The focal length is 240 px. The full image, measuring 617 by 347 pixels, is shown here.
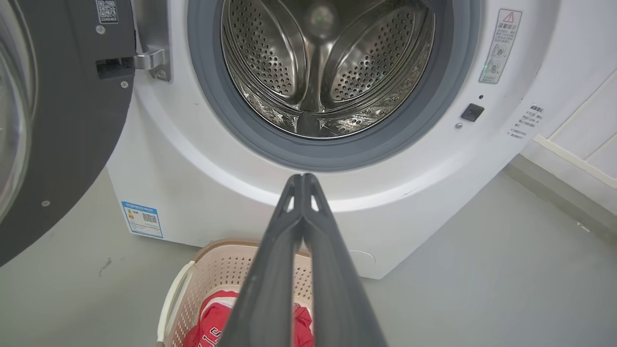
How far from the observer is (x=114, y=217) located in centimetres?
55.7

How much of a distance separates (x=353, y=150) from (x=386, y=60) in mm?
408

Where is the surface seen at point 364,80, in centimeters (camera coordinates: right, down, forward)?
(16.7, -25.7, 69.8)

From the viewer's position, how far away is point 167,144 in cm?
35.6

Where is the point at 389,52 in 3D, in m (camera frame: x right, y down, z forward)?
(0.226, -0.317, 0.650)

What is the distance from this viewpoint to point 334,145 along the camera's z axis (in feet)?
1.388

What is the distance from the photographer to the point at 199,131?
1.194 ft

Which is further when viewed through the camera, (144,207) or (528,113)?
(144,207)

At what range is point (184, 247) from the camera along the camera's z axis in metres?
0.551

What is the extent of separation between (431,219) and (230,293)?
38.8cm

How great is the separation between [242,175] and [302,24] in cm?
43.8

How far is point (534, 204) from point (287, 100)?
134.6cm

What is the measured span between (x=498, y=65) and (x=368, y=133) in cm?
19.4

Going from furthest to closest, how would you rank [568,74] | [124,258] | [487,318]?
[487,318] → [124,258] → [568,74]

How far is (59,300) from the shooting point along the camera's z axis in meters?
0.413

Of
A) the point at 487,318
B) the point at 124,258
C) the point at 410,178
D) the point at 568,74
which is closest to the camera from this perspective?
the point at 568,74

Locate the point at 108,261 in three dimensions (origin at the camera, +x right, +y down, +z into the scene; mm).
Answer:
(-421, 200, 486)

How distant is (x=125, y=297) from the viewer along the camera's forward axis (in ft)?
1.469

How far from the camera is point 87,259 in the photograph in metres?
0.479

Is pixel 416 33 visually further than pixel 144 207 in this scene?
Yes

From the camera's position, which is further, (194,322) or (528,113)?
(194,322)

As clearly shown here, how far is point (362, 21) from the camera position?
1.970ft

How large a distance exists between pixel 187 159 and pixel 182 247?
28.5cm
